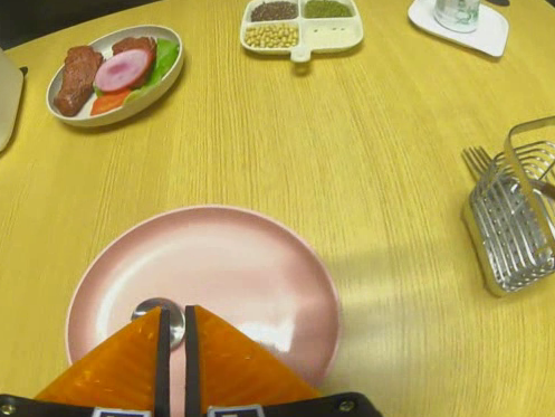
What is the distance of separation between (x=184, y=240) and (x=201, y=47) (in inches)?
12.53

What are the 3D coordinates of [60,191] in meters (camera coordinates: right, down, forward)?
(-0.222, -0.016, 0.330)

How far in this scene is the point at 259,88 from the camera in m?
0.379

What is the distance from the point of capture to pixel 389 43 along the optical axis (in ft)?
1.299

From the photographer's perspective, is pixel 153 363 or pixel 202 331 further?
pixel 202 331

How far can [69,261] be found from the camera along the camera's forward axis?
0.289 metres

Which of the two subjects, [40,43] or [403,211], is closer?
[403,211]

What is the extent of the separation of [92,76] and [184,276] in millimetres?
325

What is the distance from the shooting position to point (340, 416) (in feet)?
0.246

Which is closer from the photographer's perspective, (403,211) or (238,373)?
(238,373)

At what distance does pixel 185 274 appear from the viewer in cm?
26.8

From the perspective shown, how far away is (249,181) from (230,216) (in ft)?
0.190

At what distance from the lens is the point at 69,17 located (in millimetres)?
539

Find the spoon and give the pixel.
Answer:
(178, 332)

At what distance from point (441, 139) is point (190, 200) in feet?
0.791

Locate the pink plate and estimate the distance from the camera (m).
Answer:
(238,266), 0.266 m

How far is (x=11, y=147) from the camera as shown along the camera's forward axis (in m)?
0.376

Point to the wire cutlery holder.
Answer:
(534, 205)

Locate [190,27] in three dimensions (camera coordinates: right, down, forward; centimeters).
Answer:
(-11.6, -30.7, 46.9)

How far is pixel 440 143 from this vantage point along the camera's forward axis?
1.030 feet
